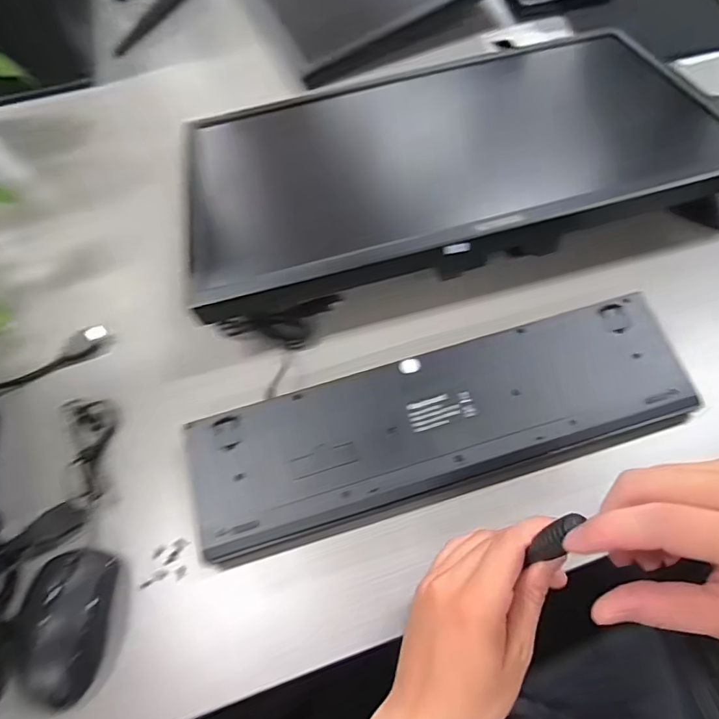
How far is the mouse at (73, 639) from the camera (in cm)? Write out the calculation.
Edges: (79, 548), (49, 710)
Actual span ≈ 12.4 cm
Span in the image = √((79 - 49)² + (710 - 548)²) = 165 px
Focal length ≈ 500 px
Distance from the camera = focal length × actual span / span in the image = 500 × 12.4 / 165 = 37.6 cm
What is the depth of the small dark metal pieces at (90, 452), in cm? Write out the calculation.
Edges: (80, 399), (92, 504)
Actual span ≈ 9.2 cm
Span in the image = √((92 - 80)² + (504 - 399)²) = 106 px
Distance from the camera = focal length × actual span / span in the image = 500 × 9.2 / 106 = 43.4 cm
